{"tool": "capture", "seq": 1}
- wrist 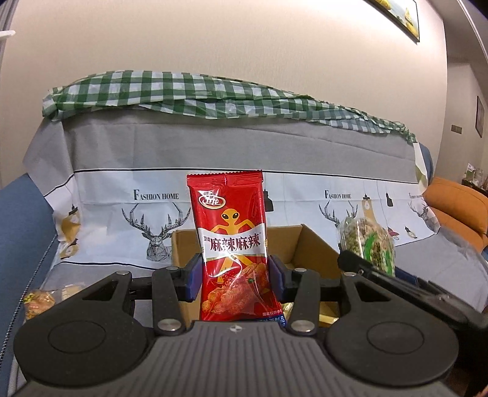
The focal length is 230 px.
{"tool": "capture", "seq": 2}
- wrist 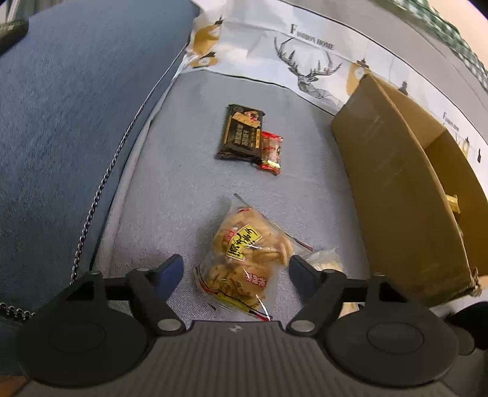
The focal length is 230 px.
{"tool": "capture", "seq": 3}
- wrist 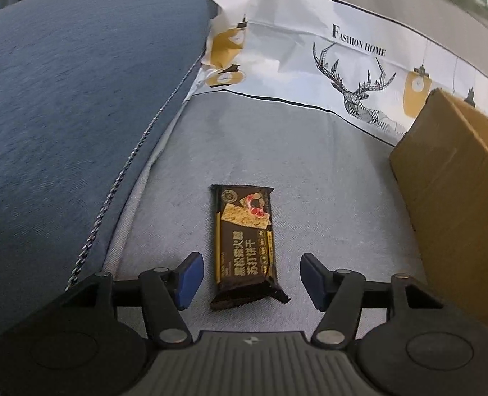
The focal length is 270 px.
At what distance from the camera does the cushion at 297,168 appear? Estimated at 28.0cm.
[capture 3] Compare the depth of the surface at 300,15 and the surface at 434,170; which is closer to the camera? The surface at 434,170 is nearer.
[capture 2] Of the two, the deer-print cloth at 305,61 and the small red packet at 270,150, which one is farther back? That's the deer-print cloth.
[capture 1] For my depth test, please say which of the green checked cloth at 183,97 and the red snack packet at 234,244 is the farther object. I'd go with the green checked cloth.
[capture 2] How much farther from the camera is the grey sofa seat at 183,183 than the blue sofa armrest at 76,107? 12.7cm behind.
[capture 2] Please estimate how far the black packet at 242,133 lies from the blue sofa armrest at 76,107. That's roughly 20.2cm.
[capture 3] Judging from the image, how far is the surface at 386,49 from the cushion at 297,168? Just about 37.9cm.
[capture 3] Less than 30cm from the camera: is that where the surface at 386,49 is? Nope
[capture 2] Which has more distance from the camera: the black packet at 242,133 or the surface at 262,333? It's the black packet at 242,133.
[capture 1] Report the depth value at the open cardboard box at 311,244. Its depth is about 45.0cm.
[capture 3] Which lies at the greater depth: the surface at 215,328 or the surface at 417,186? Probably the surface at 417,186.
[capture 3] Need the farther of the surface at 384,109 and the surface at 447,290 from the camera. It would be the surface at 384,109.
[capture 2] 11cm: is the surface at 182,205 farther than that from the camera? Yep
